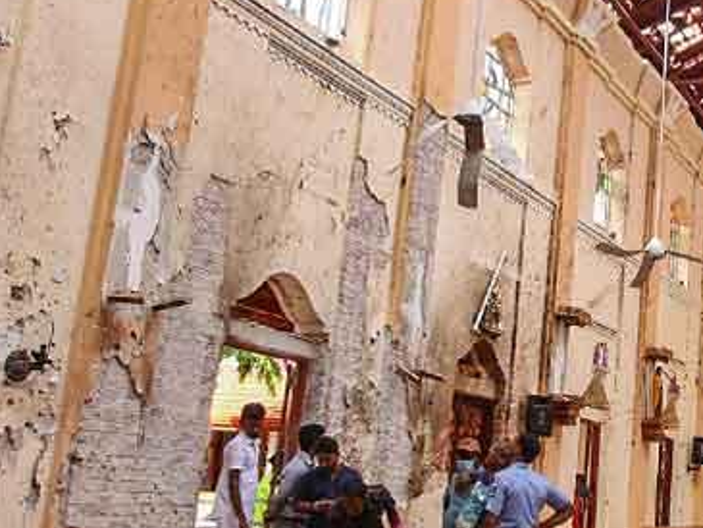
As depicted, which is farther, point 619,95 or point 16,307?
point 619,95

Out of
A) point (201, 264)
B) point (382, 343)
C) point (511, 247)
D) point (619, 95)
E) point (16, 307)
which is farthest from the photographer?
point (619, 95)

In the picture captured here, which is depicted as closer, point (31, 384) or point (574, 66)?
point (31, 384)

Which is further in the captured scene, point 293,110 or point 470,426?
point 470,426

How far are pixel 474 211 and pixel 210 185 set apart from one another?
3.95 metres

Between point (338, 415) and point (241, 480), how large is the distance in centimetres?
183

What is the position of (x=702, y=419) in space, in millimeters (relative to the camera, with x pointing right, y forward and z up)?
(6236, 17385, -2782)

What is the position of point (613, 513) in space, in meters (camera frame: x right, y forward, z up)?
(3.85, 14.64, -3.74)

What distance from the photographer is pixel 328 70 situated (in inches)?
388

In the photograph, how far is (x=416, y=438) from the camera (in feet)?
35.0

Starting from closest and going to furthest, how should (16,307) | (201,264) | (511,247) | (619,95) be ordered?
(16,307)
(201,264)
(511,247)
(619,95)

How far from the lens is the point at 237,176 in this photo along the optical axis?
8.92 meters

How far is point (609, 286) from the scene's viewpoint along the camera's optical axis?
1494cm

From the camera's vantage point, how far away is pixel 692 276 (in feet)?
58.4

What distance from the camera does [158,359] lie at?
26.8 ft

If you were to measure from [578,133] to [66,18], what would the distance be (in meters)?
7.87

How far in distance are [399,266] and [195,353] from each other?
2782 mm

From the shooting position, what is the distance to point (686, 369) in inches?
674

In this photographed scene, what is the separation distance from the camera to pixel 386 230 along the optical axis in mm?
10509

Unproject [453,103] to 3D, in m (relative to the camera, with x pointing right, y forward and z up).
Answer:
(1.17, 11.53, 1.77)

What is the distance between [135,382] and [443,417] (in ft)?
13.4

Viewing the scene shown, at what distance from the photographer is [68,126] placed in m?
7.66

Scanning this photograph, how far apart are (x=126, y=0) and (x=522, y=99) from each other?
6361mm
